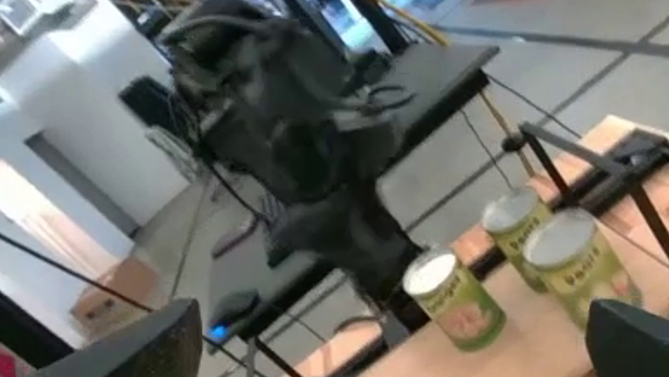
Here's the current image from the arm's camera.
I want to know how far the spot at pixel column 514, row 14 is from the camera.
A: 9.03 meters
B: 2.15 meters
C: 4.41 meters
C
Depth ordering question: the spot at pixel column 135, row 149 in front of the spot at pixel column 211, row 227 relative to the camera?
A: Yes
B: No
B
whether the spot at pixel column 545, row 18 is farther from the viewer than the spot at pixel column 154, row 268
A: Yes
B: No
B
